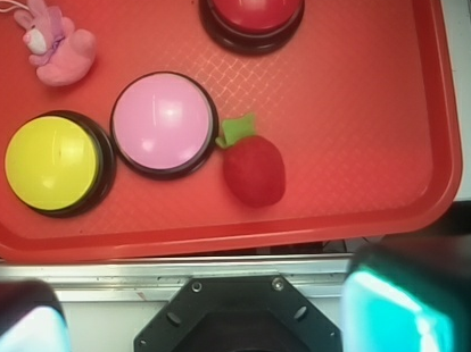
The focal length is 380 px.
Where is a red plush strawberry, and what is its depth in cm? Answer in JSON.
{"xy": [254, 168], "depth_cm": 28.2}
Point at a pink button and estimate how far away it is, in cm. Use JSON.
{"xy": [162, 119], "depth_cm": 28.0}
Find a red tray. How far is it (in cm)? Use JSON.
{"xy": [372, 95], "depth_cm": 32.0}
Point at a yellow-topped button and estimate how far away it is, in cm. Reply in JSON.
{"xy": [54, 160], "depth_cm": 27.8}
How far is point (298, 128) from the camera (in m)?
0.32
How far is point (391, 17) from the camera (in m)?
0.33
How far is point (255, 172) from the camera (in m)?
0.28
